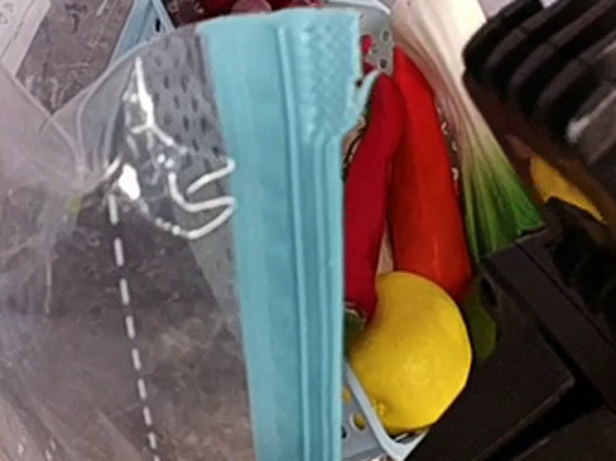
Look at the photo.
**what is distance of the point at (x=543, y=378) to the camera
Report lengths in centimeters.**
approximately 11.5 cm

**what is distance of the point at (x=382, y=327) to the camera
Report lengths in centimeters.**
approximately 27.6 cm

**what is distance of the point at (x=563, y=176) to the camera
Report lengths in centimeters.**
approximately 6.6 cm

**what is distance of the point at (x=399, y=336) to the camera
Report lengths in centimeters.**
approximately 27.4 cm

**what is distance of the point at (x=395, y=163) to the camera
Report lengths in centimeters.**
approximately 36.0 cm

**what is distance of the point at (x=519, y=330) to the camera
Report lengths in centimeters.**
approximately 12.5 cm

